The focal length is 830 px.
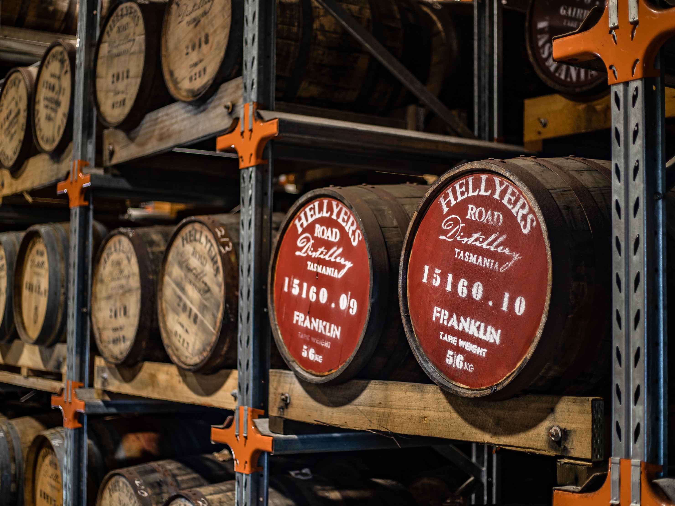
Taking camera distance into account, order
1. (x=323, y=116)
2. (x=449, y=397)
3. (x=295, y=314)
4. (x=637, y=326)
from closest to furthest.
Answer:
(x=637, y=326)
(x=449, y=397)
(x=295, y=314)
(x=323, y=116)

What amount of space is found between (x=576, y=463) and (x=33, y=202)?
16.3 feet

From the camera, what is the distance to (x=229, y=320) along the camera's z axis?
3359 mm

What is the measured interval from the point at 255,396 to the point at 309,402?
0.33m

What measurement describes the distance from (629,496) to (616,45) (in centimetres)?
104

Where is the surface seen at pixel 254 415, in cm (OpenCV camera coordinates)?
(-32, 62, 318)

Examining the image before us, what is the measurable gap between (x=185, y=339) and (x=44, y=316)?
1.72m

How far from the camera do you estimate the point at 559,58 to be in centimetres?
208

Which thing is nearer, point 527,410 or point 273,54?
point 527,410

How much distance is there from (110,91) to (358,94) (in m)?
1.31

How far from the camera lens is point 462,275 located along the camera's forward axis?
2.27 m

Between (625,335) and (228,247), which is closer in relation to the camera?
(625,335)

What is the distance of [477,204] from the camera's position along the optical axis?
7.33 ft

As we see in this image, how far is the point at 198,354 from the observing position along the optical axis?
3.48m

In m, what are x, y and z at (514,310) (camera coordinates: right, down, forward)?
(0.45, 0.15, 2.10)

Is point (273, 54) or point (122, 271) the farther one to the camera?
point (122, 271)

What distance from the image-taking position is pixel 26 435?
5470 mm

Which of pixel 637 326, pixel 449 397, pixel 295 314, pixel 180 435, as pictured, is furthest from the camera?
pixel 180 435

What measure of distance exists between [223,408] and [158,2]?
198cm

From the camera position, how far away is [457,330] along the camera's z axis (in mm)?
2265

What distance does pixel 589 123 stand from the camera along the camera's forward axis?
142 inches

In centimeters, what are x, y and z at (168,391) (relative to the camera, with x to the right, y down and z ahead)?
(-78, 63, 379)

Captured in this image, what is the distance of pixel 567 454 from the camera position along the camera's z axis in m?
2.01
